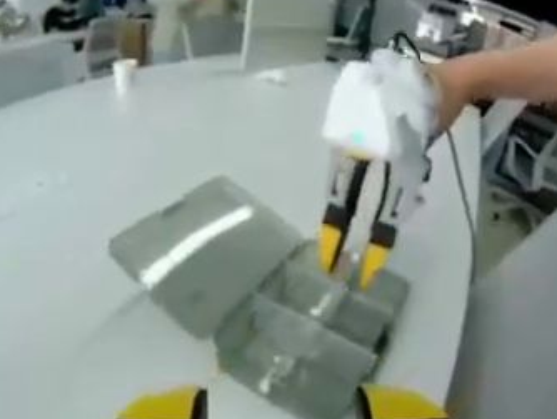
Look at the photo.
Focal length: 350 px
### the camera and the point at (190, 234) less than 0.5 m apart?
yes

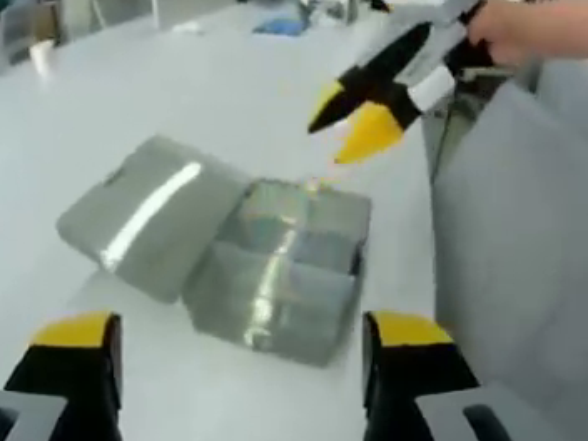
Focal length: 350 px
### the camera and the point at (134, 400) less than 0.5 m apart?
yes

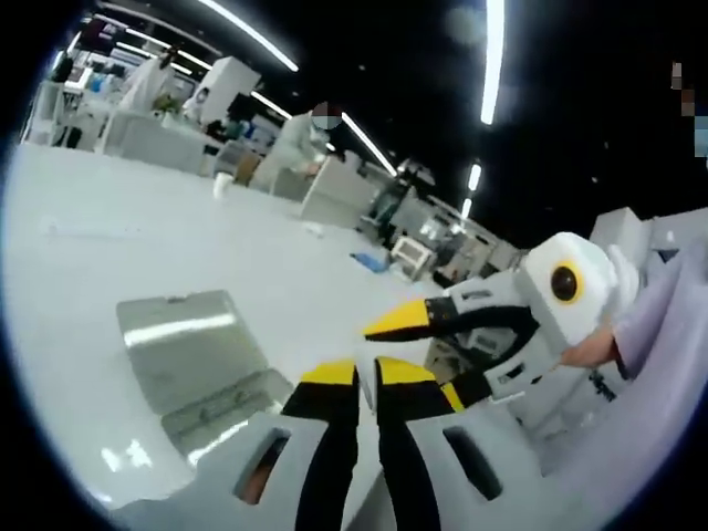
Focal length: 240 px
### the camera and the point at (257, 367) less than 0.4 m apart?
yes

